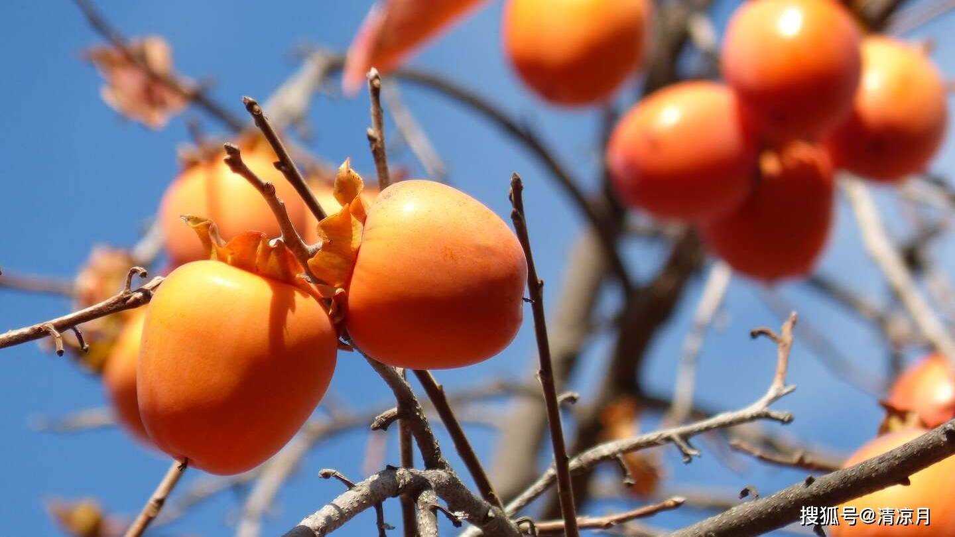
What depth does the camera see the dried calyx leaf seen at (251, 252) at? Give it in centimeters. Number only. 51.5
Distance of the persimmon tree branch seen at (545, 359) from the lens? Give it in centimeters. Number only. 49.4
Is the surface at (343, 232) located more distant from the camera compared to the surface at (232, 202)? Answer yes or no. No
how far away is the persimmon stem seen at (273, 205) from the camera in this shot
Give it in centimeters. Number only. 49.0
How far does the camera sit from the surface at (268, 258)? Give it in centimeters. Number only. 51.0
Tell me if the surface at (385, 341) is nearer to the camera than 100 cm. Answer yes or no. Yes
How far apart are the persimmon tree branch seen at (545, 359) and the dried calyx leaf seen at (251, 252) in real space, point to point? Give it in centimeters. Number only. 10.3
